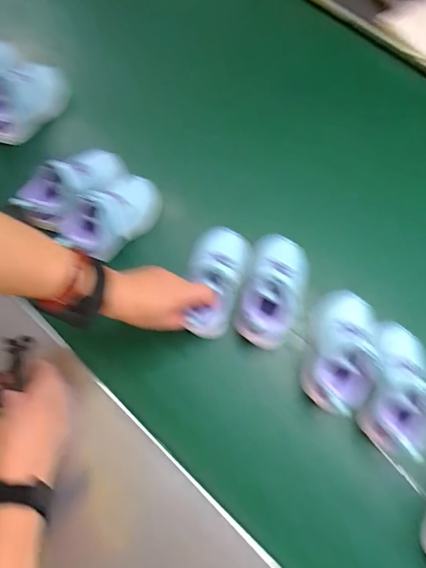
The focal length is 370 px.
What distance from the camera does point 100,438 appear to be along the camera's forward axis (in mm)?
448

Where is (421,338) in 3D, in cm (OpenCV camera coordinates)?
(46.9, 12.2, 83.2)

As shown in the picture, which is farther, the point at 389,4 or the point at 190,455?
the point at 389,4

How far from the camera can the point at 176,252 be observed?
72.2 cm

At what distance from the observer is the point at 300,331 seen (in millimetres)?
516

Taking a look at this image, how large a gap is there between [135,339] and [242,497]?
0.239m

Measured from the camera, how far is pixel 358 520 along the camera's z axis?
451 mm

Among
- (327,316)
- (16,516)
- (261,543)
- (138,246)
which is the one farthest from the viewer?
(138,246)

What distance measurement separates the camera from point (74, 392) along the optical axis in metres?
0.441

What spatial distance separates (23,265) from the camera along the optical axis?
31.6cm

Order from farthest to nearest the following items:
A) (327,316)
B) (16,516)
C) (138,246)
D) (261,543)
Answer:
(138,246)
(327,316)
(261,543)
(16,516)

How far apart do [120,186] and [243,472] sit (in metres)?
0.428

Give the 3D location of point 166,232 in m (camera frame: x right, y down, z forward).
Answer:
(-0.087, -0.097, 0.699)

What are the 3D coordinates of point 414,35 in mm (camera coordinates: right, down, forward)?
(386, -477, 709)

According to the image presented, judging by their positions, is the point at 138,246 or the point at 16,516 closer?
the point at 16,516

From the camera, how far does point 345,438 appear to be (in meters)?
0.487

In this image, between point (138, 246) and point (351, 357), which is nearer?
point (351, 357)

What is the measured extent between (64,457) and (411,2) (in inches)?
38.32

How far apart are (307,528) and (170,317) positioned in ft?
0.987

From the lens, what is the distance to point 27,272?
1.054 ft

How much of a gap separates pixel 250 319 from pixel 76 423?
0.248 meters

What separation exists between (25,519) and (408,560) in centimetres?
43.6

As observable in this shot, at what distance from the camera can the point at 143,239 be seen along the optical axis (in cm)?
69.7
